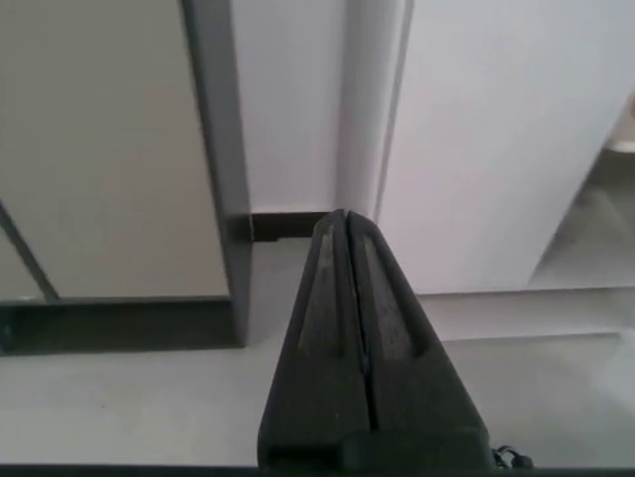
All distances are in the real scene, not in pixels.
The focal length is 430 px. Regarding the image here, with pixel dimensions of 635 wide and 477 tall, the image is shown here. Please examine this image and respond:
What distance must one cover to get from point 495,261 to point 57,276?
553mm

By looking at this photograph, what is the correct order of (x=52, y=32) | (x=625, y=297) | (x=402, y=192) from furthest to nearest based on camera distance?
(x=625, y=297), (x=402, y=192), (x=52, y=32)

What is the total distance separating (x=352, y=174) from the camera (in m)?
0.582

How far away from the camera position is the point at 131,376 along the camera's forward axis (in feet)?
2.034

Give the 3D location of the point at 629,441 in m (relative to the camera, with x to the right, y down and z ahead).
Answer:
(0.427, 0.279, 0.591)

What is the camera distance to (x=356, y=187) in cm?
56.2

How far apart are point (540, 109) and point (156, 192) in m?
0.398

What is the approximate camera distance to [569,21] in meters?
0.374

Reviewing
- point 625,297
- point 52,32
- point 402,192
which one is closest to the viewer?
point 52,32

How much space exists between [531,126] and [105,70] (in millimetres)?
406

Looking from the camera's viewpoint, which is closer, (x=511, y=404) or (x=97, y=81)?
(x=97, y=81)

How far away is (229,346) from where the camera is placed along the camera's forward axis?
0.649m

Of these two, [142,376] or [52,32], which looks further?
[142,376]

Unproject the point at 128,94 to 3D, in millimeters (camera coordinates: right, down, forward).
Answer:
(-171, -130, 389)

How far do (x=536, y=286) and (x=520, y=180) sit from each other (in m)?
0.193

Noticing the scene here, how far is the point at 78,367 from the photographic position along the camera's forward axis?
626 mm

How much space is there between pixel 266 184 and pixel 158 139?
1.122ft

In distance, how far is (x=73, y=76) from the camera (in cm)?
37.3

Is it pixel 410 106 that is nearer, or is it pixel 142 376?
pixel 410 106

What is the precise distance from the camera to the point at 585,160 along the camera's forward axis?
47.1 centimetres

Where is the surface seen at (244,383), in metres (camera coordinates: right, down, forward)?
(-0.107, 0.210, 0.622)

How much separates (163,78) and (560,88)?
0.368m

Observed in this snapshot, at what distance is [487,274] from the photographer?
583mm
